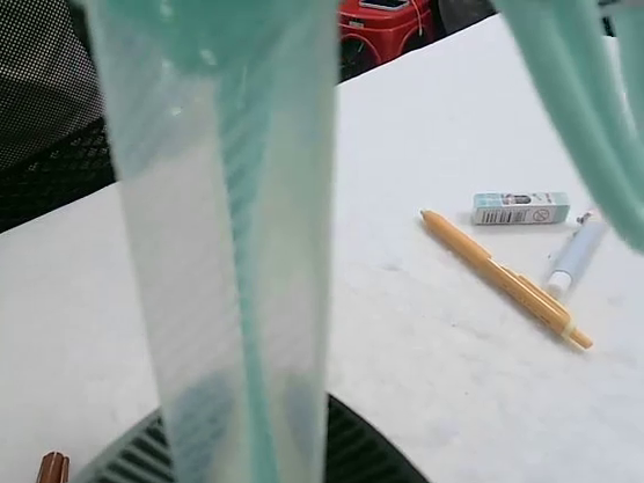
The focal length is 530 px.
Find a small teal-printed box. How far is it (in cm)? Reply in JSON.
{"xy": [520, 209], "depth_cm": 30.1}
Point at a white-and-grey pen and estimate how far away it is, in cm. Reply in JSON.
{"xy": [575, 258], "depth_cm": 28.1}
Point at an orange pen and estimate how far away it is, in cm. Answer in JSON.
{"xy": [506, 279], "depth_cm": 27.5}
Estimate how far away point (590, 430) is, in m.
0.225
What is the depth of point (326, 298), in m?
0.279
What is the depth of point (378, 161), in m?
0.356
